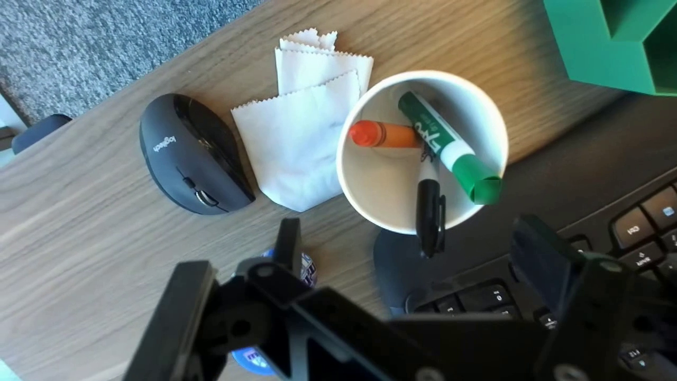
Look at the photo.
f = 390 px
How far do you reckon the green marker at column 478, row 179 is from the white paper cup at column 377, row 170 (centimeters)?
approximately 8.4 cm

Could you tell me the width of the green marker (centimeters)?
approximately 1.7 cm

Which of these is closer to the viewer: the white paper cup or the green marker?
the green marker

